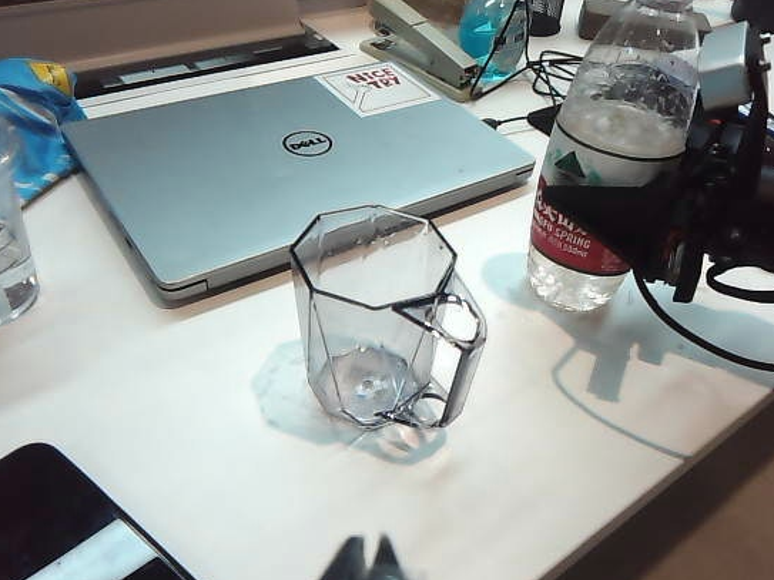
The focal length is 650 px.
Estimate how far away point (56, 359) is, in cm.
37.7
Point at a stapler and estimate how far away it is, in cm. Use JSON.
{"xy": [419, 39], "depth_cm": 67.9}
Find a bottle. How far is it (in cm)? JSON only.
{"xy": [619, 103], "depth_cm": 34.1}
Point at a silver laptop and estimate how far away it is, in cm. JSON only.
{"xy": [291, 146], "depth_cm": 53.3}
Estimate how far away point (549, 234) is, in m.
0.408
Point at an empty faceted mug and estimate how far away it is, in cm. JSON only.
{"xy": [384, 317], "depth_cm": 29.3}
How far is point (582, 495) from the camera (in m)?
0.346
